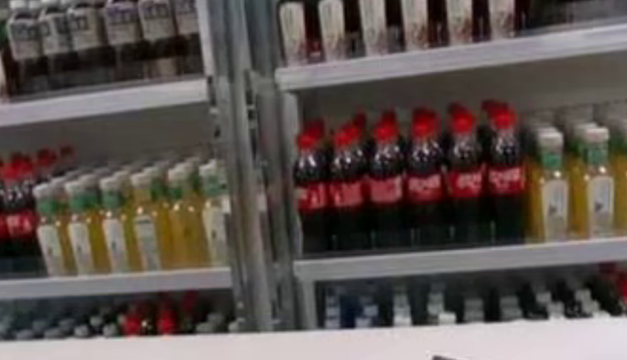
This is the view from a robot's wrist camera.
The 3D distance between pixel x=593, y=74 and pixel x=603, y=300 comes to 491 millimetres.
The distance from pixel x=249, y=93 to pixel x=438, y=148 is 352 millimetres.
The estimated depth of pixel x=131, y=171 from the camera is 1300 millimetres.
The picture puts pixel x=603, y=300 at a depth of 1176 millimetres.
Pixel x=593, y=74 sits 1364 millimetres from the camera.
